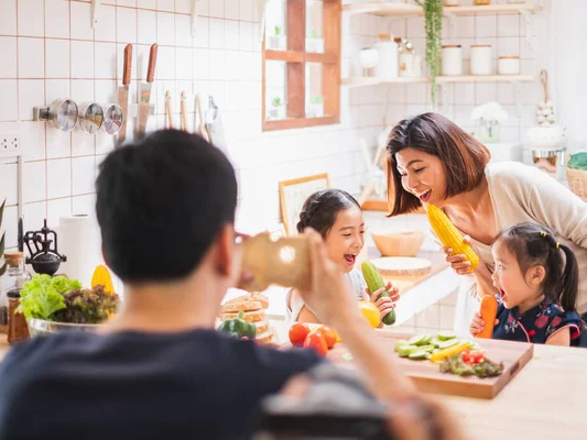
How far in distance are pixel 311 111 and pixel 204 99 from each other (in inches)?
50.6

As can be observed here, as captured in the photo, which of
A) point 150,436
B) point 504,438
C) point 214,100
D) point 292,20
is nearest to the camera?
point 150,436

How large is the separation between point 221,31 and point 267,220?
88 centimetres

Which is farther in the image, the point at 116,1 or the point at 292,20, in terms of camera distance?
the point at 292,20

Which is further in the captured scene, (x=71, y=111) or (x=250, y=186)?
(x=250, y=186)

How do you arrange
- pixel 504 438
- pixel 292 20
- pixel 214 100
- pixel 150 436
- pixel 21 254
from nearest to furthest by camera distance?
1. pixel 150 436
2. pixel 504 438
3. pixel 21 254
4. pixel 214 100
5. pixel 292 20

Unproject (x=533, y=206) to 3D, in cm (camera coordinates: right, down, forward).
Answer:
(71, -4, 261)

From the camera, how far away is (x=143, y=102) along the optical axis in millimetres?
2979

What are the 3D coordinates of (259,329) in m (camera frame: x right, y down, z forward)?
(-0.08, 0.27, 2.17)

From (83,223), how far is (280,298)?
3.52ft

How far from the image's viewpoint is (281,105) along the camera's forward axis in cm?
429

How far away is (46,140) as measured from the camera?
8.62ft

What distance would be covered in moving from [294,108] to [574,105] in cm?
157

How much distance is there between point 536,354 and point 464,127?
321 cm

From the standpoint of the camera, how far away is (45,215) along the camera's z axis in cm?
264

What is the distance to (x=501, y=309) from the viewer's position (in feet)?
8.82

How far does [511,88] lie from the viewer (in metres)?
5.03

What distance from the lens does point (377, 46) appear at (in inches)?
186

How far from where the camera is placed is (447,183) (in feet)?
8.74

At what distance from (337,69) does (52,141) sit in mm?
2231

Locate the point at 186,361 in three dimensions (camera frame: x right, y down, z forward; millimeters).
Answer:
(-104, 138, 868)

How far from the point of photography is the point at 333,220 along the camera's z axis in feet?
9.06

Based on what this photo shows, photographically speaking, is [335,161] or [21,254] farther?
[335,161]
